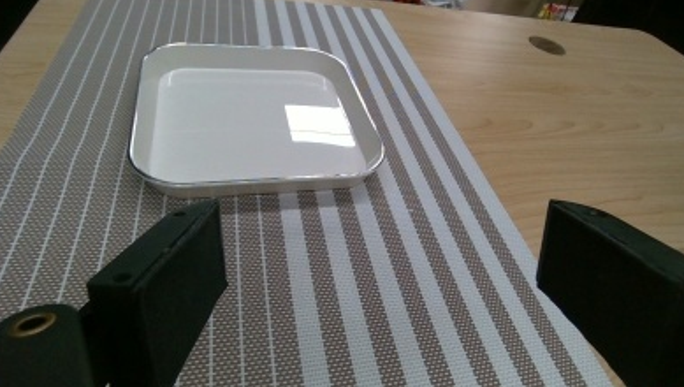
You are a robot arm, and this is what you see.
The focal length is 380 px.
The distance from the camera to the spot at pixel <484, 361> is 0.181 m.
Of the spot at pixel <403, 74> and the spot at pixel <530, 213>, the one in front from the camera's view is the spot at pixel <530, 213>.
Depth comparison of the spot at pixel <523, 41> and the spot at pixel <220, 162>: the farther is the spot at pixel <523, 41>.
